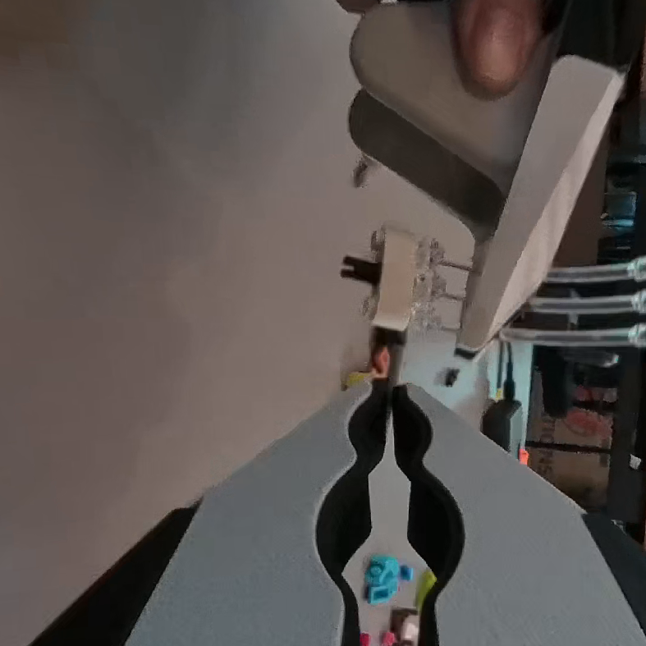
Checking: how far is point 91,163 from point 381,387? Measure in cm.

About 7.7 cm

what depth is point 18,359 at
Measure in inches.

About 5.3 in

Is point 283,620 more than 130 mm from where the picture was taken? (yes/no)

No

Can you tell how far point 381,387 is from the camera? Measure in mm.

About 132 mm

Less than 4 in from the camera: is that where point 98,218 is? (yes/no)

No

